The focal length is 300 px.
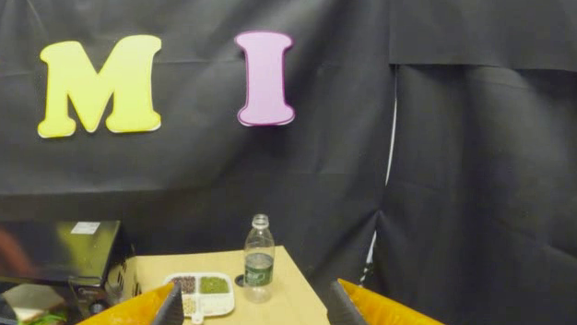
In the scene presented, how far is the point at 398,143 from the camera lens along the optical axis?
91.3 centimetres

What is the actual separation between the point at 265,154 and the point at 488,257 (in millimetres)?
689

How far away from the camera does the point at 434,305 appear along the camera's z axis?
706 millimetres

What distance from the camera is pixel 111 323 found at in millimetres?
86

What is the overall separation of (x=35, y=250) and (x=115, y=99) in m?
0.50

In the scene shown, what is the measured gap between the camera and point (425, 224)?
2.614 feet

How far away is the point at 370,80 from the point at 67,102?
896 millimetres

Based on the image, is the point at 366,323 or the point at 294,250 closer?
the point at 366,323

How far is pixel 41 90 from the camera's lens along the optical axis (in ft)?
1.84

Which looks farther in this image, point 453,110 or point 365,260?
point 365,260

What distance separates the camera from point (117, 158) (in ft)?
2.29

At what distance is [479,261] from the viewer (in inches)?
23.79

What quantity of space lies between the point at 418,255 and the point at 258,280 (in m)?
0.53

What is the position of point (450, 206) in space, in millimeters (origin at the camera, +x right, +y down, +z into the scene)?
(448, 129, 721)

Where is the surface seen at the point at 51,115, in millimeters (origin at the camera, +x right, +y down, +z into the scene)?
(-614, -149, 588)

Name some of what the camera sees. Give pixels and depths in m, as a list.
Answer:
- oven (41, 268): 0.305 m
- sandwich (34, 316): 0.315 m
- compartment plate (201, 294): 0.540 m

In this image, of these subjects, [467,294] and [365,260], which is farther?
[365,260]

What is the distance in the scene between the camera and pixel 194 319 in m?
0.46
